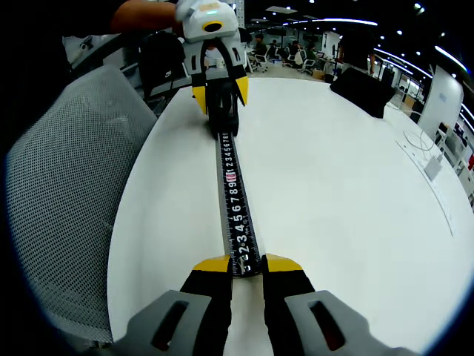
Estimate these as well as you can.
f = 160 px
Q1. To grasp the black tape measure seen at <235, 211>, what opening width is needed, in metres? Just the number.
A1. 0.025

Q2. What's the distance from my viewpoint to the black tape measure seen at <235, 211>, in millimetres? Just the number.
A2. 145

